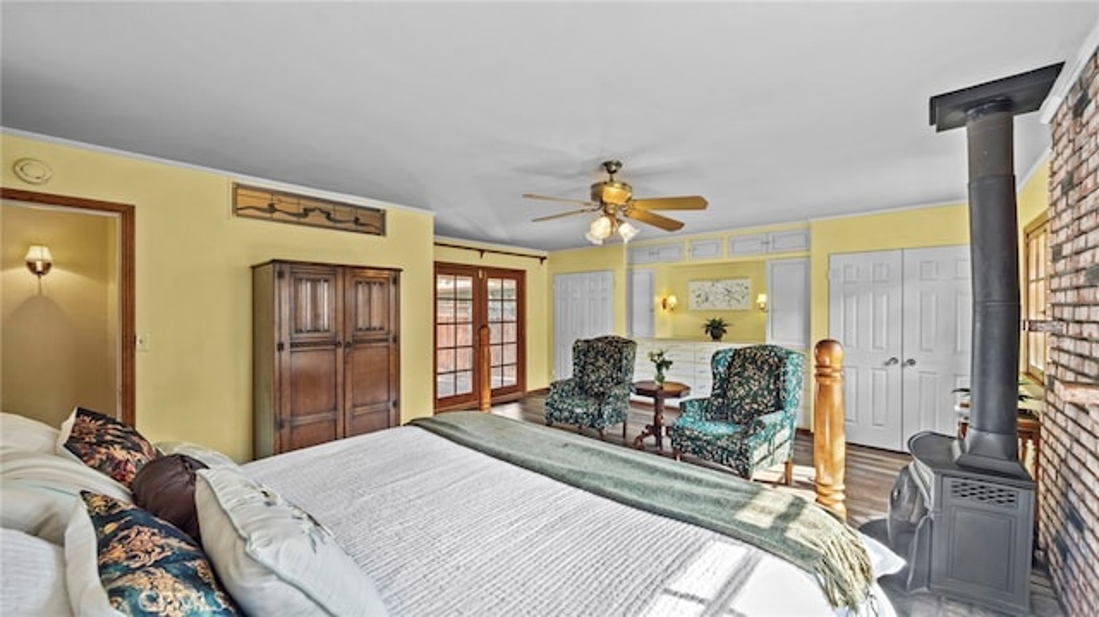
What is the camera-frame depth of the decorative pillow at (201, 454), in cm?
178.5
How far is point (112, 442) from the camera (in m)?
1.484
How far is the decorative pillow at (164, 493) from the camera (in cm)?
119.8
